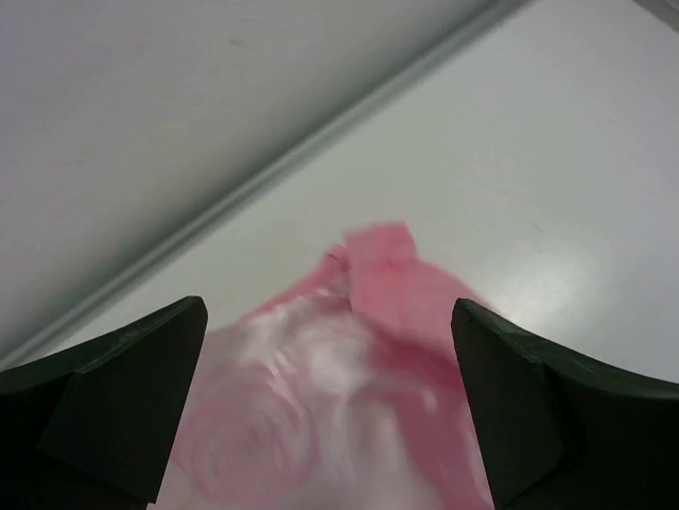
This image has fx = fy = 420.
Prompt: Report the depth value at the white back wall at (x=266, y=175).
1: 0.258 m 2: 0.509 m 3: 0.362 m 4: 0.715 m
Response: 2: 0.509 m

Prompt: Depth of the pink cloth at (x=350, y=394) from the viewer?
1: 0.175 m 2: 0.376 m
Response: 2: 0.376 m

Prompt: How far away from the viewer does the surface at (x=116, y=98) sit?
1: 0.156 m 2: 0.071 m 3: 0.032 m 4: 0.340 m
Response: 4: 0.340 m

Prompt: What's the range from the camera to the surface at (x=433, y=50)?
1: 0.528 m 2: 0.246 m
Response: 1: 0.528 m

Prompt: In this image, which is closer: the surface at (x=536, y=444) or the surface at (x=104, y=164)?
1: the surface at (x=536, y=444) 2: the surface at (x=104, y=164)
Response: 1: the surface at (x=536, y=444)

